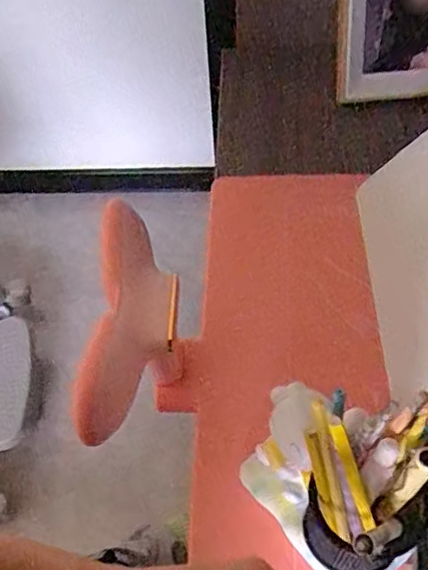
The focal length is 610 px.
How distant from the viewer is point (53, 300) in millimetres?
1463

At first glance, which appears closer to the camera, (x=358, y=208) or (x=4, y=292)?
(x=358, y=208)

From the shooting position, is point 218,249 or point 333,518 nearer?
point 333,518

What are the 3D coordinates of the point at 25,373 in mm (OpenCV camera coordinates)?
(-424, 198, 1352)

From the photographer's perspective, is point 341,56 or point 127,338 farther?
point 341,56

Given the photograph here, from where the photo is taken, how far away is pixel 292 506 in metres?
0.454

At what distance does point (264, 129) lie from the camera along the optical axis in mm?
854

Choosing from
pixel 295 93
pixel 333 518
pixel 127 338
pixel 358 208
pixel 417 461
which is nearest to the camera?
pixel 417 461

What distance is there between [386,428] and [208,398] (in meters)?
0.251

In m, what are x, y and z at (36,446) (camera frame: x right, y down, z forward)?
(-0.388, 0.352, 1.303)

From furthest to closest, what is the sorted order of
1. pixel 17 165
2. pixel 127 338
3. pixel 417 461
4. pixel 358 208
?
pixel 17 165 > pixel 358 208 > pixel 127 338 > pixel 417 461

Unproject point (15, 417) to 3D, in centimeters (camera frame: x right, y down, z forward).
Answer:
(-43.6, 29.0, 131.3)

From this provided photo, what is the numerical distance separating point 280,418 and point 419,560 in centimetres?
14.2

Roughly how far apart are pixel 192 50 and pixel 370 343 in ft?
3.348

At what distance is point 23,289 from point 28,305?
1.61 inches

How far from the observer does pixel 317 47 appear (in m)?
0.760

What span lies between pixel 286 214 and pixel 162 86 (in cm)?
97.1

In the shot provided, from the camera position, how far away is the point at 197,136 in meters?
1.700

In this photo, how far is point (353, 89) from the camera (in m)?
0.733

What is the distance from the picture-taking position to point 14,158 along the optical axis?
169.2cm

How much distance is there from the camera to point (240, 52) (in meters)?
0.788

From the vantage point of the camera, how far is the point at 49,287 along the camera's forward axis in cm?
146.3

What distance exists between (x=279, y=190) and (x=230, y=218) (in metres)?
0.060
